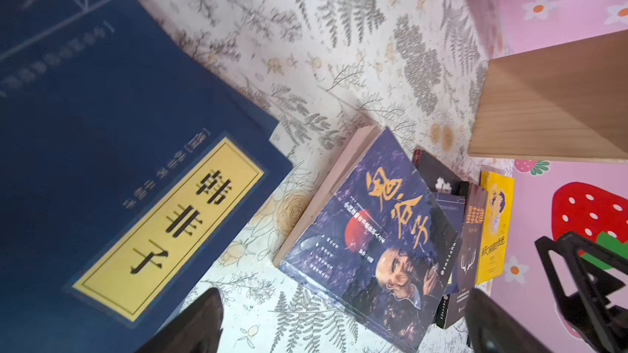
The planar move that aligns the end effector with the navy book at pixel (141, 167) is 104 mm to the left and 27 mm up.
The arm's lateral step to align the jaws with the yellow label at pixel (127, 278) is 105 mm to the left.
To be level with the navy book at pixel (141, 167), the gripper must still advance 48 mm.
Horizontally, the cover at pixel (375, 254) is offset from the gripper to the right.
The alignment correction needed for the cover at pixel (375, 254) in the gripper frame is 28 mm to the right and 96 mm down.
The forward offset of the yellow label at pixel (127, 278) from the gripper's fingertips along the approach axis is 19 mm.
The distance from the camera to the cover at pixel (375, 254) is 236 mm.
